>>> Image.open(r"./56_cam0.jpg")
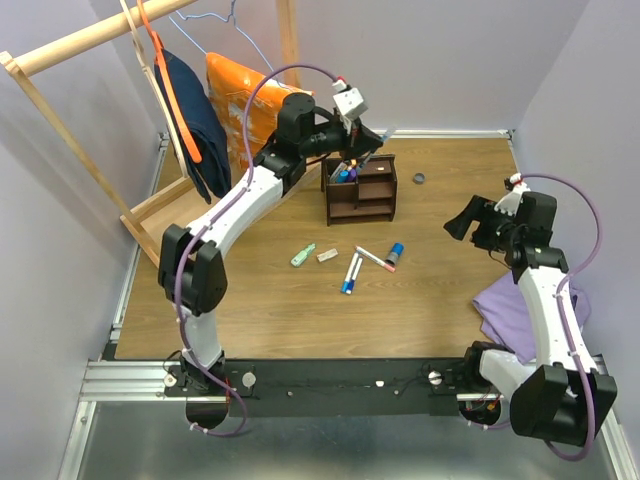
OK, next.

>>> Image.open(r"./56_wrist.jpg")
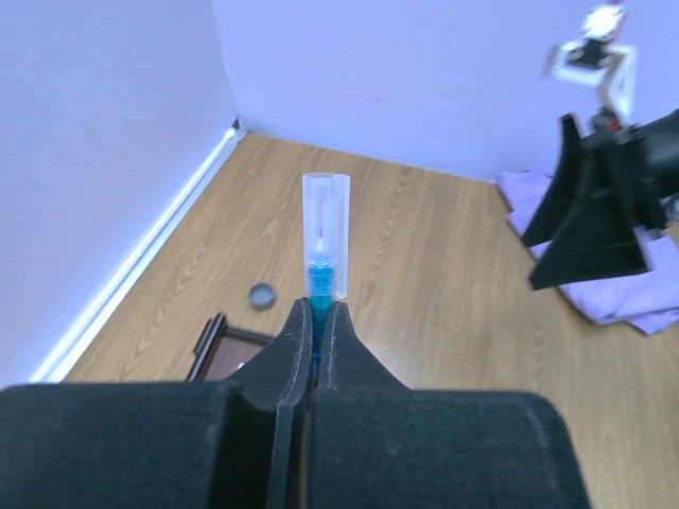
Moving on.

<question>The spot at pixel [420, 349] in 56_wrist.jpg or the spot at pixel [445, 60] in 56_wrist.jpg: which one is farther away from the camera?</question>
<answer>The spot at pixel [445, 60] in 56_wrist.jpg.</answer>
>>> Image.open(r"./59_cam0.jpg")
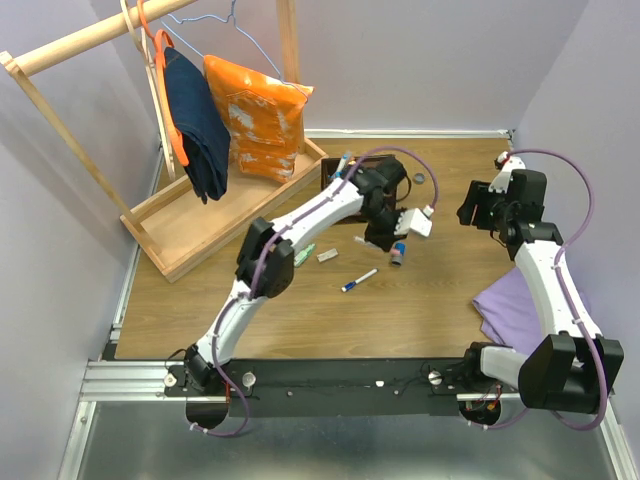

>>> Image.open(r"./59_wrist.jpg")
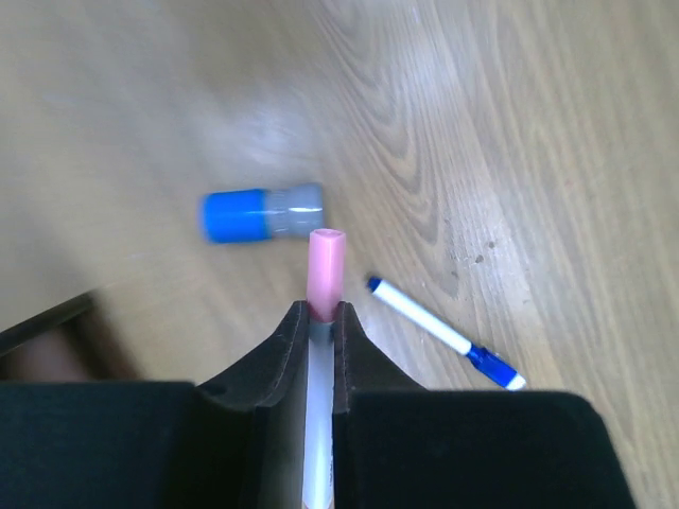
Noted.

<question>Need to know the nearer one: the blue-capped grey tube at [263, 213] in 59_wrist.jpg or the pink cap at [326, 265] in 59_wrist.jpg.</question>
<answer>The pink cap, it seems.</answer>
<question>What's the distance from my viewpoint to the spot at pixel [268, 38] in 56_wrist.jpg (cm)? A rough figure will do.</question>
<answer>It's roughly 65 cm from the lens.</answer>
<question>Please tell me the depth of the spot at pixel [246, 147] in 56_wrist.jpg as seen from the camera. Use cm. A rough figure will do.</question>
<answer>72 cm.</answer>
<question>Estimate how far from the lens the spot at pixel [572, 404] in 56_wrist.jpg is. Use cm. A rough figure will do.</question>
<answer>About 45 cm.</answer>
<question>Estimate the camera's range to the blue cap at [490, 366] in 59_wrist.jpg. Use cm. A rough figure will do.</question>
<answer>25 cm, roughly.</answer>
